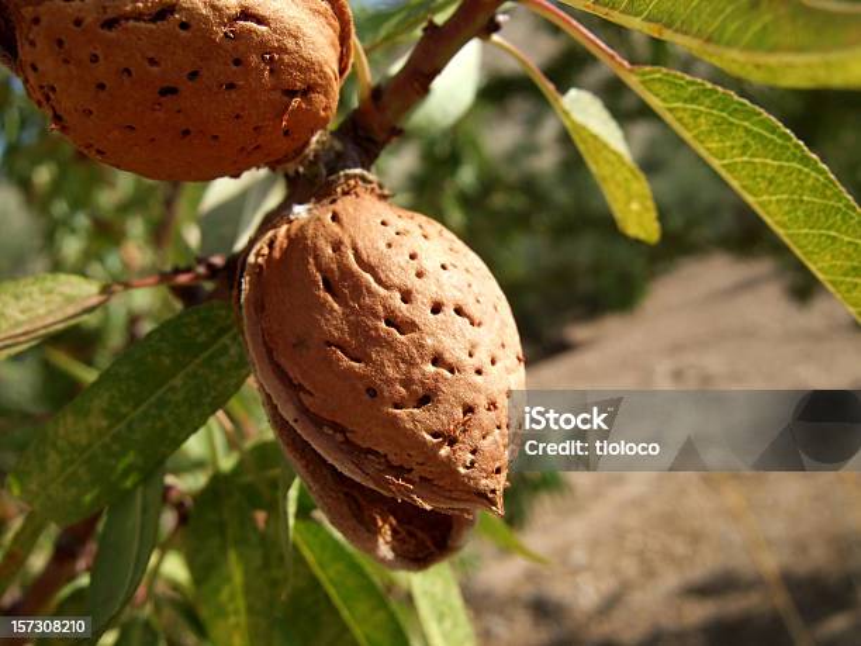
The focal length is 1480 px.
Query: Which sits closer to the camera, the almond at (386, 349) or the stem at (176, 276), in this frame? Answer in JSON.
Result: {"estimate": "almond"}
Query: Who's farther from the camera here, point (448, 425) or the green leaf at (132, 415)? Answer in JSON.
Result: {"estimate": "green leaf at (132, 415)"}
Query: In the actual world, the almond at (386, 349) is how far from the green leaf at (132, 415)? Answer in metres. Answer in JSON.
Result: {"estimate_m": 0.040}
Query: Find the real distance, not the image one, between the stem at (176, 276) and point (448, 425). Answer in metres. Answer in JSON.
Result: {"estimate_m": 0.049}
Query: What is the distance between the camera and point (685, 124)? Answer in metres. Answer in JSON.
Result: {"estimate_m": 0.161}
